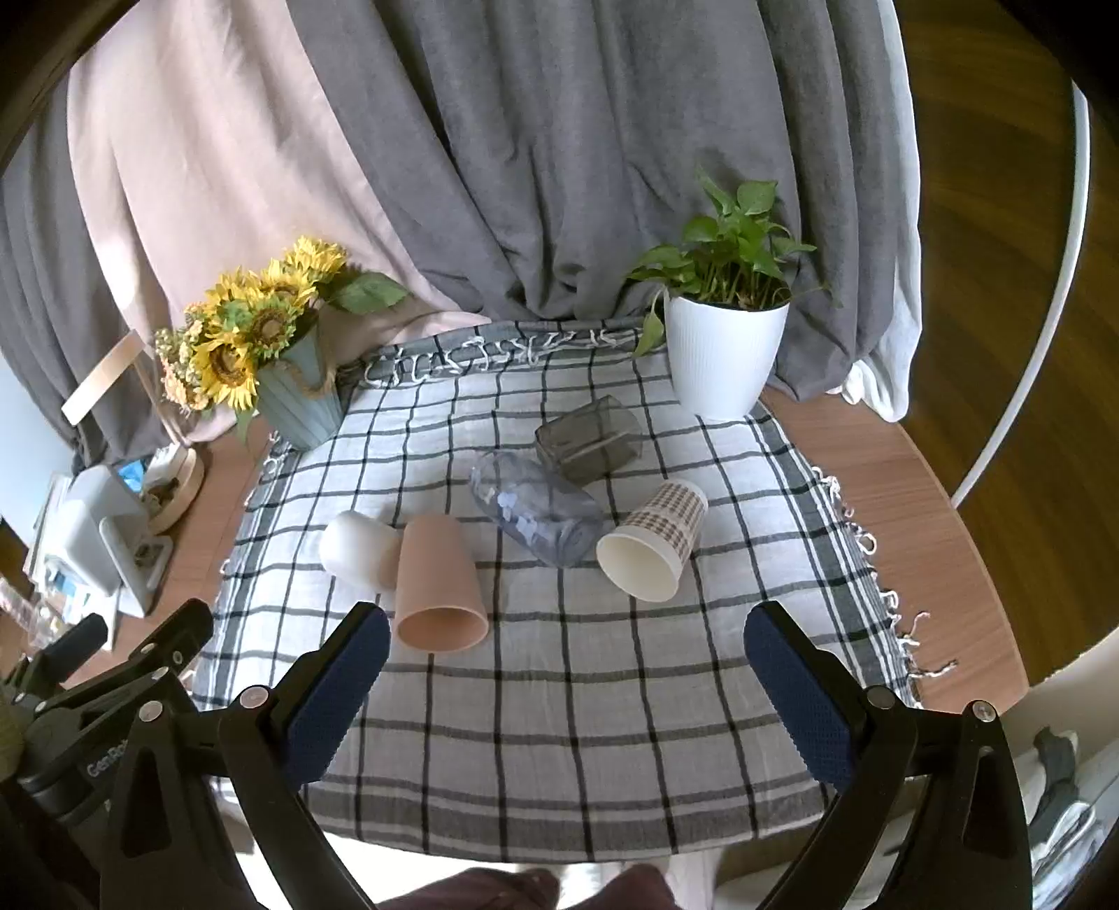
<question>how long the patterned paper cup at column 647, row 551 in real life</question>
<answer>0.102 m</answer>
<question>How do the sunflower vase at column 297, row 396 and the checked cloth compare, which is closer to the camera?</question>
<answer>The checked cloth</answer>
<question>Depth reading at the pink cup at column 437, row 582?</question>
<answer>0.304 m</answer>
